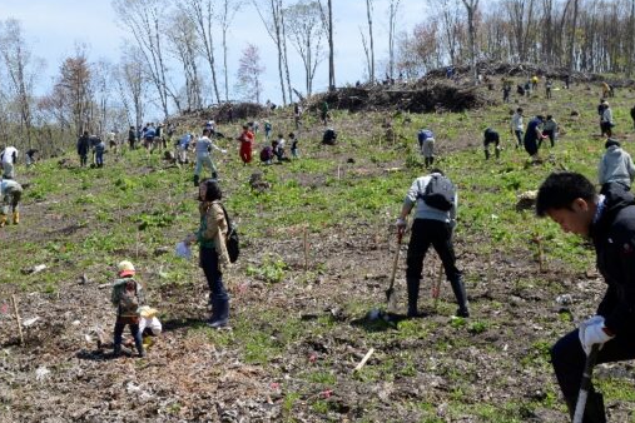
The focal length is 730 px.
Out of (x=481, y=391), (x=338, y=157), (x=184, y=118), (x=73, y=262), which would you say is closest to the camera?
(x=481, y=391)

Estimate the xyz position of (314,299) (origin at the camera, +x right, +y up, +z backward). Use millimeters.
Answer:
(-64, -1235, -10524)

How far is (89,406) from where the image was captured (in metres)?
7.33

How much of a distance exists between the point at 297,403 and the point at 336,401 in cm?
37

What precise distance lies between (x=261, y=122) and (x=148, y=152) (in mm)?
11063

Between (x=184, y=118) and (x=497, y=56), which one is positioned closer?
(x=184, y=118)

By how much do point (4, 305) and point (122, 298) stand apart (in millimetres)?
3819

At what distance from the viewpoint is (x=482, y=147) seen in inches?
1143

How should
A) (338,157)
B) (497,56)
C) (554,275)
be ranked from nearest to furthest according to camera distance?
(554,275) → (338,157) → (497,56)

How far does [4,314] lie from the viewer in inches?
426

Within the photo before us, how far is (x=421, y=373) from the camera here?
765cm

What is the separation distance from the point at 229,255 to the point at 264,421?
117 inches

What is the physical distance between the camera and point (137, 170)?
28243mm

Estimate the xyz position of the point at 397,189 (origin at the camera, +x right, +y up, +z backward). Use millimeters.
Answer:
(2043, 603, -19477)

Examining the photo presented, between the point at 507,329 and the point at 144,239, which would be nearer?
the point at 507,329

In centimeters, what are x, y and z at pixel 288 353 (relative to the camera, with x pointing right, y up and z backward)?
(-35, -160, -845)

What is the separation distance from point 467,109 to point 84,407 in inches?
1416

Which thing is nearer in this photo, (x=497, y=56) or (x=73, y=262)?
(x=73, y=262)

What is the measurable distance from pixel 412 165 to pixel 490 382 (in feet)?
55.9

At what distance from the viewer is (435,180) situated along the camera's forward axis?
28.9ft

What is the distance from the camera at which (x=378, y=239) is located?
46.3 feet

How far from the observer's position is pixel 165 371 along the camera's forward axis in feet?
26.7

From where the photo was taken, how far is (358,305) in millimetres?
9982
